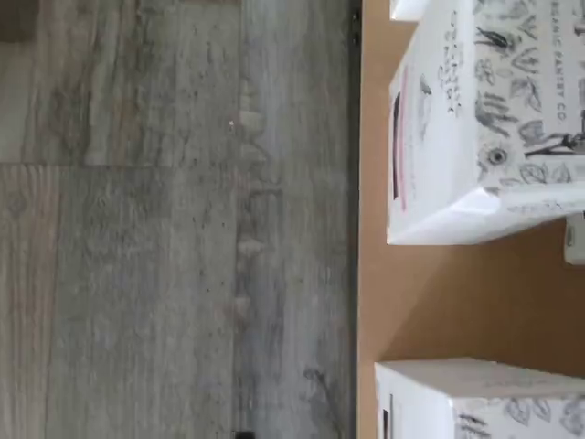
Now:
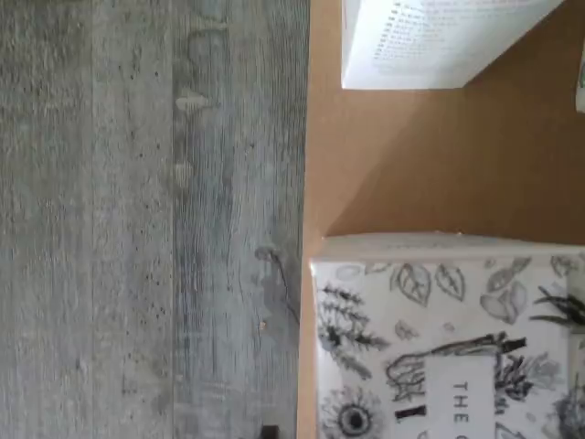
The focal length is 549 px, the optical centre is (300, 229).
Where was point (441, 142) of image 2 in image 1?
[465, 285]
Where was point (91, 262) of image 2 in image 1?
[161, 384]
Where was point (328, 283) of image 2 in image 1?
[462, 412]
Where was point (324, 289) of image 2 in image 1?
[460, 416]
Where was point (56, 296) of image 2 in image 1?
[127, 417]
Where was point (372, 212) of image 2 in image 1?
[414, 342]
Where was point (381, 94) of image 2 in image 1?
[417, 248]
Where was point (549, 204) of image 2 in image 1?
[552, 335]
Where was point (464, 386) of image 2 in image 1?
out of view
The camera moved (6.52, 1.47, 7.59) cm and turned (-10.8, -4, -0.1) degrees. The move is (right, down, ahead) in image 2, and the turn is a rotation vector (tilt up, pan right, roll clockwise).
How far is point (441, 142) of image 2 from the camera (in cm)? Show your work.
Same point in image 1: (465, 285)
Lens distortion: small
Corrected for the turn = (465, 285) rotated by (10.8, 4, 0.1) degrees = (508, 182)
Shift in x = 508 - 441 = 67 px
Pixels from centre = 508 - 300 = 208 px
Depth = (focal length × move right - pixels from centre × move ahead) / shift = (549 × 6.52 - 208 × 7.59) / 67 = (3579.48 - 1578.72) / 67 = 2000.76 / 67 = 29.9 cm
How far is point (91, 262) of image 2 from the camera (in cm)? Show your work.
Same point in image 1: (161, 384)
Lens distortion: small
Corrected for the turn = (161, 384) rotated by (10.8, 4, 0.1) degrees = (205, 275)
Shift in x = 205 - 91 = 114 px
Pixels from centre = 205 - 300 = -95 px
Depth = (focal length × move right - pixels from centre × move ahead) / shift = (549 × 6.52 - (-95) × 7.59) / 114 = (3579.48 - (-721.05)) / 114 = 4300.53 / 114 = 37.7 cm
